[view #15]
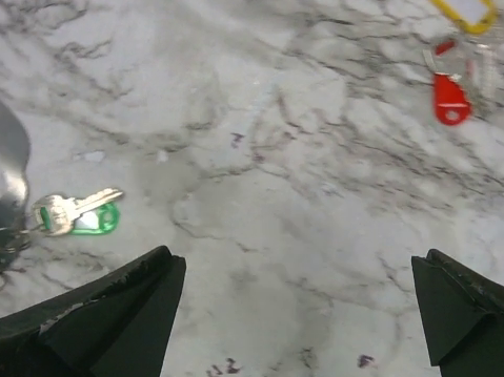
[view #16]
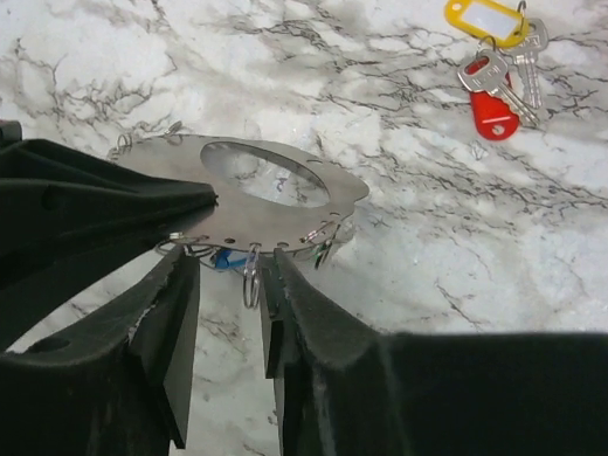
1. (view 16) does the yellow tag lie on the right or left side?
right
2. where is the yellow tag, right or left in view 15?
right
